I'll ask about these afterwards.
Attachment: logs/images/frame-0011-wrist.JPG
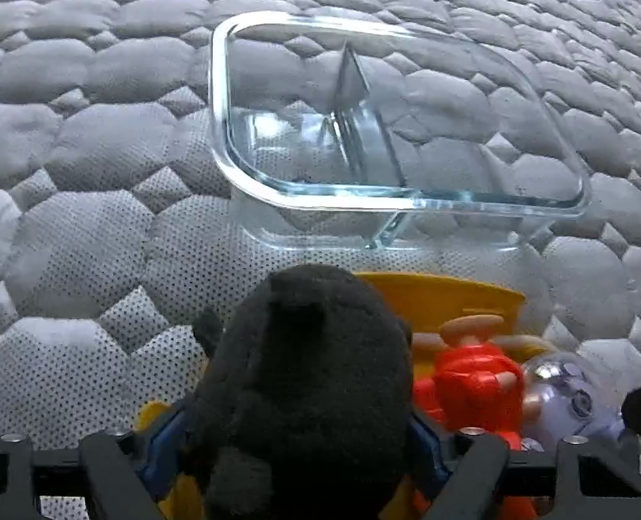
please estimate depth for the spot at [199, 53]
around 11.5 inches

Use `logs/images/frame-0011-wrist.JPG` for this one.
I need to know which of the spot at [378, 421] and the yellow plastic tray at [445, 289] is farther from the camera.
the yellow plastic tray at [445, 289]

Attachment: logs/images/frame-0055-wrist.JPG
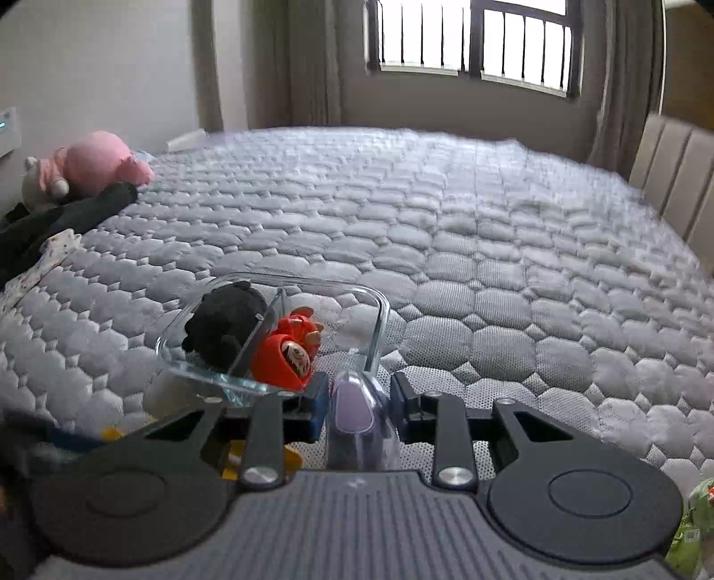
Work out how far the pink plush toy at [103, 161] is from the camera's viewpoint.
around 28.5 inches

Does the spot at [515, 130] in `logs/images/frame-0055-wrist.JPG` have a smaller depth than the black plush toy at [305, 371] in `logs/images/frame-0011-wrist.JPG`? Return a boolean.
false

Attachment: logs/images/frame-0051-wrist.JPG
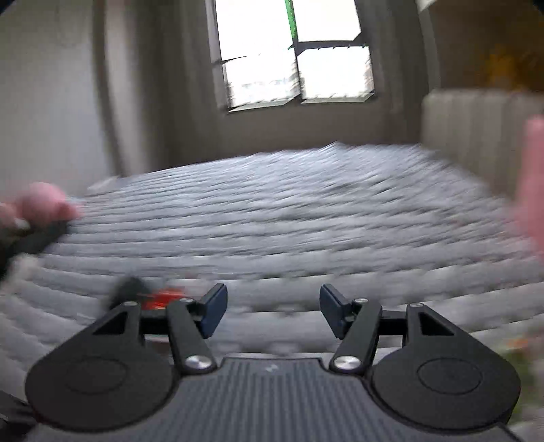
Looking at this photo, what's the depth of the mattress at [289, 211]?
around 24.4 inches

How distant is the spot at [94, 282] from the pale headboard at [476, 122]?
around 50.2 inches

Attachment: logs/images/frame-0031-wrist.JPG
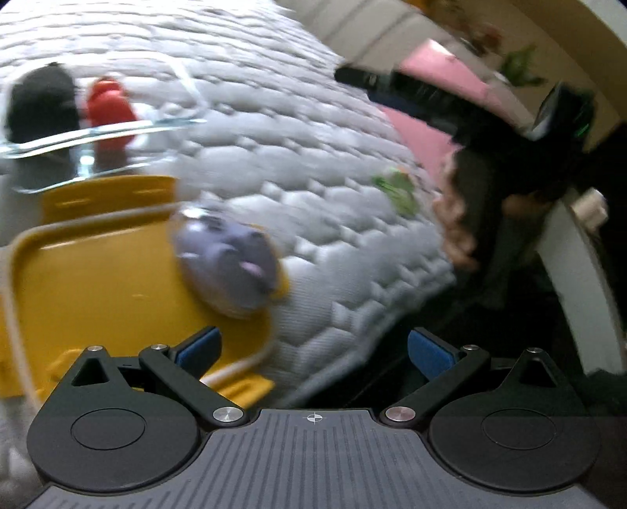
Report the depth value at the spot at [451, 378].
around 2.9 inches

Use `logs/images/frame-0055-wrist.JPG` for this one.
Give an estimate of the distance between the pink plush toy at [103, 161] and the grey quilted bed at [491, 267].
around 42.0 inches

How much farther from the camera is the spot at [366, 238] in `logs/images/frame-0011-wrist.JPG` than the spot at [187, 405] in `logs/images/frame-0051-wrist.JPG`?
7.6 inches

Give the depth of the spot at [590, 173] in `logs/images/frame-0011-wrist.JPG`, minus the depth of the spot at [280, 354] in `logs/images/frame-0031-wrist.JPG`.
4.2 inches

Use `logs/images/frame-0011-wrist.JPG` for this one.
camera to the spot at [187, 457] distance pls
around 4.3 inches

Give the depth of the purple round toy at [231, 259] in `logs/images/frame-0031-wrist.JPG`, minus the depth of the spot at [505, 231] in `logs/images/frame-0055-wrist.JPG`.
-13.2 inches

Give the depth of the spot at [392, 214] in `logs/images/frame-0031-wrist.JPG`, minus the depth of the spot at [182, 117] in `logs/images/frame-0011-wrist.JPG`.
6.2 inches

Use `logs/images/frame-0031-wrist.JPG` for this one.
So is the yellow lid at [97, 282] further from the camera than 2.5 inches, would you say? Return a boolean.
true

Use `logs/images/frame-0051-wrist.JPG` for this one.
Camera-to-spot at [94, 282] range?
around 17.4 inches

